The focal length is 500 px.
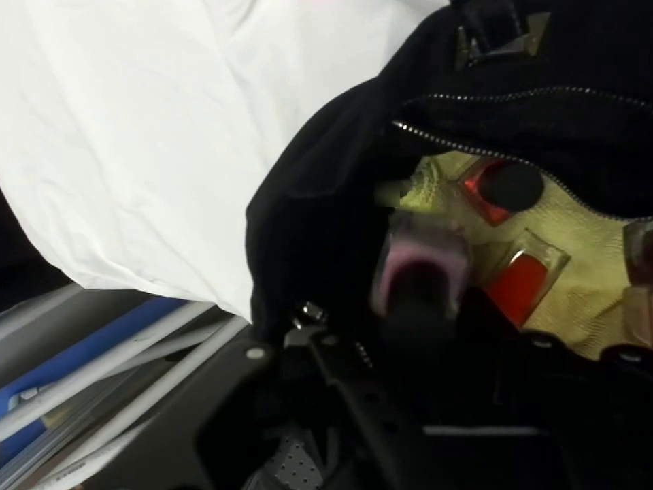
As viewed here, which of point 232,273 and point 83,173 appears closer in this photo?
point 232,273

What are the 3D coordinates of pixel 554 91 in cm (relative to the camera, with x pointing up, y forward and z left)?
(5.2, 17.2, -7.7)

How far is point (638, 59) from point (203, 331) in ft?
3.48

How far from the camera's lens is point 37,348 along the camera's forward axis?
3.498ft

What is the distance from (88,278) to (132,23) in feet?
1.08

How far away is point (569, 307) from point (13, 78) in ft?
1.67

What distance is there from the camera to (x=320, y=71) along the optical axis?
294 mm

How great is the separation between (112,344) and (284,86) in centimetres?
96.1

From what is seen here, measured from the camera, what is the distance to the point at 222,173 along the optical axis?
0.38 meters

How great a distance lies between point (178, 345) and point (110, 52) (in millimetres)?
844

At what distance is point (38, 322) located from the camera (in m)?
1.03

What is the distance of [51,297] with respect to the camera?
97.0cm

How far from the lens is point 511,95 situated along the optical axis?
0.18m

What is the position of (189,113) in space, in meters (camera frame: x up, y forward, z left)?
(0.098, 0.370, 0.102)

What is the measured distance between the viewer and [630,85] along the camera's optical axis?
0.16 metres

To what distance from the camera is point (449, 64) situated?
16.4 centimetres

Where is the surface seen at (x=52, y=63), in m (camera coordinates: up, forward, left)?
(0.156, 0.426, 0.237)

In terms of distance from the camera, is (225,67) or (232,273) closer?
(225,67)

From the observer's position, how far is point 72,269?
0.57m

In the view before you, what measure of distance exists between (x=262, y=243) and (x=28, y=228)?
0.53m

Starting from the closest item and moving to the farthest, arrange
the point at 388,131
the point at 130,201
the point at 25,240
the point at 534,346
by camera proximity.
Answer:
the point at 534,346 → the point at 388,131 → the point at 130,201 → the point at 25,240

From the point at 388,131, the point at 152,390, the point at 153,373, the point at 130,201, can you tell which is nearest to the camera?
the point at 388,131

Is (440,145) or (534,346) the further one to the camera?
(440,145)
